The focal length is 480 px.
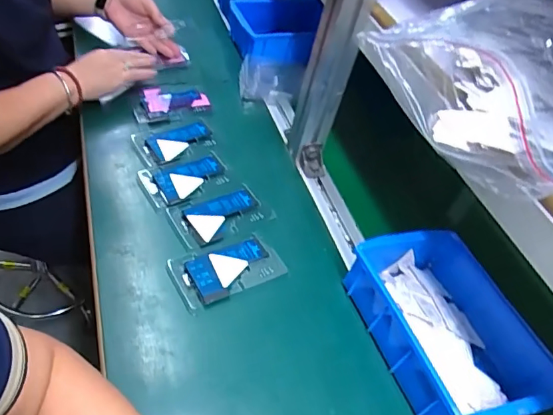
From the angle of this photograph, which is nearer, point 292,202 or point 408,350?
point 408,350

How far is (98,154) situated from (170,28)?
0.907 ft

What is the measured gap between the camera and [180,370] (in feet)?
1.519

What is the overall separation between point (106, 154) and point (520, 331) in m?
0.553

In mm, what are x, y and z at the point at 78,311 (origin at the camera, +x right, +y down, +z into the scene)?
(-506, 266, 1145)

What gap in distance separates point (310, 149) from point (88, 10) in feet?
1.581

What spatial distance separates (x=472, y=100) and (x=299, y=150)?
29.1 cm

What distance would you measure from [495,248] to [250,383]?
0.663 meters

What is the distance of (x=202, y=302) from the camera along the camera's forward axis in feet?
1.695

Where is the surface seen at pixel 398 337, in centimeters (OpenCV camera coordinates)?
(11.8, 12.9, 49.2)

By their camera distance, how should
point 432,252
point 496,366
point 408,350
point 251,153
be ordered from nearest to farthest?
point 408,350 < point 496,366 < point 432,252 < point 251,153

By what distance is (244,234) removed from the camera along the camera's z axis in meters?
0.588

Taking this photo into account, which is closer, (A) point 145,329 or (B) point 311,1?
(A) point 145,329

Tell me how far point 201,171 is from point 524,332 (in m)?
0.416

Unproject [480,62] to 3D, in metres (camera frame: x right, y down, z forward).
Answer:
(0.170, -0.122, 0.445)

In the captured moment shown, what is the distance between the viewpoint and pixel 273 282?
547 millimetres

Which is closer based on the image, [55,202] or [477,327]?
[477,327]

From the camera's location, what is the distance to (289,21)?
3.001 ft

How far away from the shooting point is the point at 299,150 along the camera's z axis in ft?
2.272

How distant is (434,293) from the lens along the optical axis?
56.8 cm

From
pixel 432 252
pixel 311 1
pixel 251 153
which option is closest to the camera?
pixel 432 252

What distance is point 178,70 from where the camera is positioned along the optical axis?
81.4cm

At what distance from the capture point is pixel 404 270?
58.3 centimetres
